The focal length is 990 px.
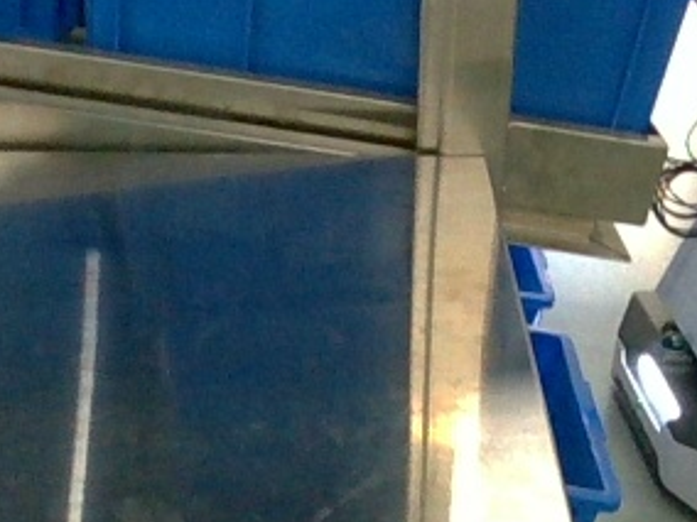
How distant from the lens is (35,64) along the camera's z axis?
0.762 meters

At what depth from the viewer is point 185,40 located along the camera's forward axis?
78.3cm

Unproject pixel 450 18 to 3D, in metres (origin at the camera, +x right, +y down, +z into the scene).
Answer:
(0.068, -0.163, 0.683)

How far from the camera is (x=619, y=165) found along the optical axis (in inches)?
30.82

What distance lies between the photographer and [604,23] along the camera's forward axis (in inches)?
30.11

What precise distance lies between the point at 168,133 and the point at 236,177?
3.49 inches

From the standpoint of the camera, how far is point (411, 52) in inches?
30.50

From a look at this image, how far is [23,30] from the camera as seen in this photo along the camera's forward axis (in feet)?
2.752

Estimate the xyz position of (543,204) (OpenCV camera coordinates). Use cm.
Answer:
(15.6, -4.4, 79.9)

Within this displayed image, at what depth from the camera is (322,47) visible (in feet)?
2.558

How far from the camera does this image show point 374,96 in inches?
30.55

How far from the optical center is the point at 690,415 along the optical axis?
5.276 ft

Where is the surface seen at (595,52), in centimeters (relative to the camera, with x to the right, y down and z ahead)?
(18.9, -15.9, 77.5)
